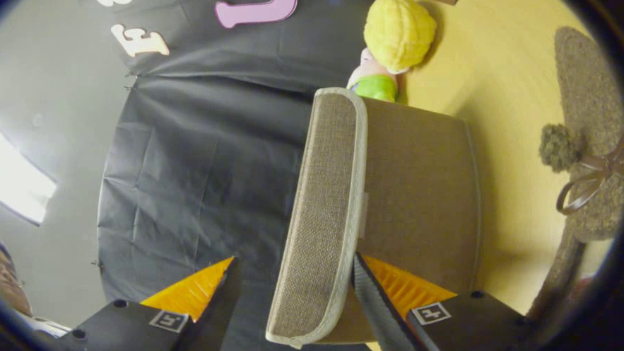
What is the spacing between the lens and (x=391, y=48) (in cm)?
30.4

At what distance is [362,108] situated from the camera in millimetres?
164

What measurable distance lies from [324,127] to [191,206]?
95.2 centimetres

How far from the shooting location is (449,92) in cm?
26.7

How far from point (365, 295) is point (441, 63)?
0.36 metres

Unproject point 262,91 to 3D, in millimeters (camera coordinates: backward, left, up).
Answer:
(-967, 219, 434)

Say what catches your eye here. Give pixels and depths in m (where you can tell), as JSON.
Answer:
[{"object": "brown woven-fabric storage box", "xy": [426, 189], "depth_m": 0.183}, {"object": "yellow knitted ball-shaped toy", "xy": [398, 32], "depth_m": 0.269}, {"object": "yellow wooden bench", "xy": [504, 82]}, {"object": "person", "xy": [1, 270]}]

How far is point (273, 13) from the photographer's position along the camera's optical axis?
0.59 metres

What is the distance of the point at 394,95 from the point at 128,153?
130.0 cm

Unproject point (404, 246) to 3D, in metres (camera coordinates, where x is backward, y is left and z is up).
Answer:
(-0.163, -0.072, -0.063)

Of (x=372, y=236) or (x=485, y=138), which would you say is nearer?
(x=372, y=236)

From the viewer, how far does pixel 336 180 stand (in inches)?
5.79

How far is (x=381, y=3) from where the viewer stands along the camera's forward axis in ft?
0.89

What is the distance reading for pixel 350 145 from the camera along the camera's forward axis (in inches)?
6.08

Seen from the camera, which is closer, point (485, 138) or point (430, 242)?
point (430, 242)

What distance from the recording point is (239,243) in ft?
2.90

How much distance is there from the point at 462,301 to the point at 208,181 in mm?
1010

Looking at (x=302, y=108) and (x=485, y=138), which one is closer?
(x=485, y=138)
